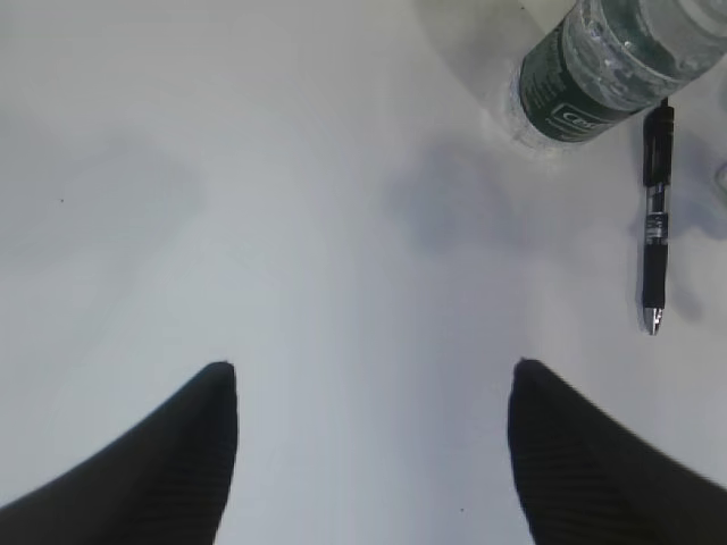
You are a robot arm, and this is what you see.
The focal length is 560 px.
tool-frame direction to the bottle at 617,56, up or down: up
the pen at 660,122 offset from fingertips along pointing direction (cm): 24.8
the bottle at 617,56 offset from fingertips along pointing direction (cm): 14.9
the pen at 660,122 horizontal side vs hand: right
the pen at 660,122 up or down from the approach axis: up
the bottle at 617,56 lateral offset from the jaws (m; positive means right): 0.102
